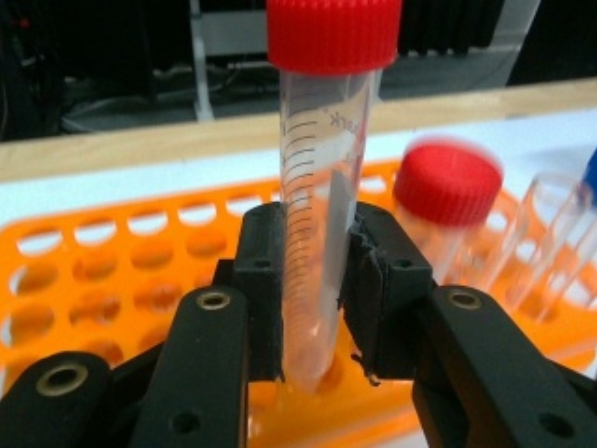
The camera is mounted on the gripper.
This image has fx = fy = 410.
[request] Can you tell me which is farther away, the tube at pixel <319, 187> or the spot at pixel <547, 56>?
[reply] The spot at pixel <547, 56>
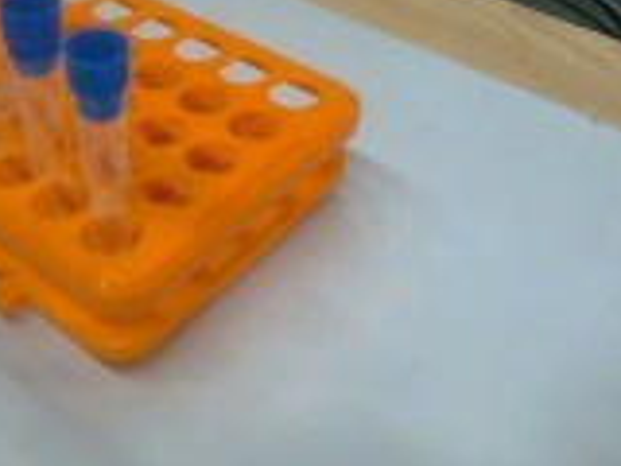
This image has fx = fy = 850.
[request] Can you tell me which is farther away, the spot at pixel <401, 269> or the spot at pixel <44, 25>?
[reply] The spot at pixel <401, 269>
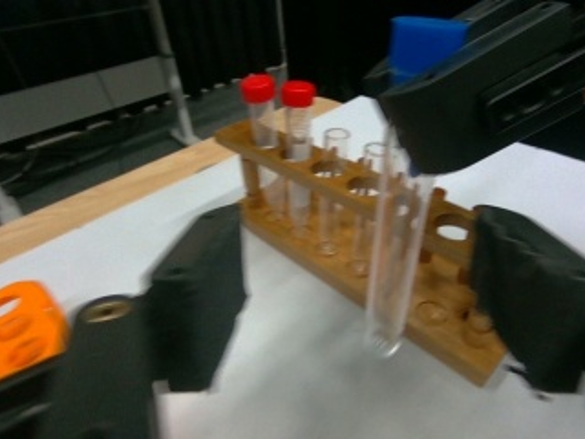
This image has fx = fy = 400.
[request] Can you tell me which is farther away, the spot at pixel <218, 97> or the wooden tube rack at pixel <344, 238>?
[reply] The spot at pixel <218, 97>
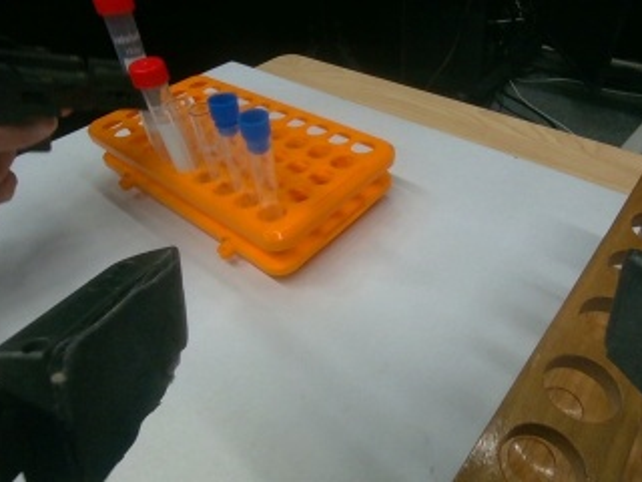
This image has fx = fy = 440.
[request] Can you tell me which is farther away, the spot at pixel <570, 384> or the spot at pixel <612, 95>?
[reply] The spot at pixel <612, 95>
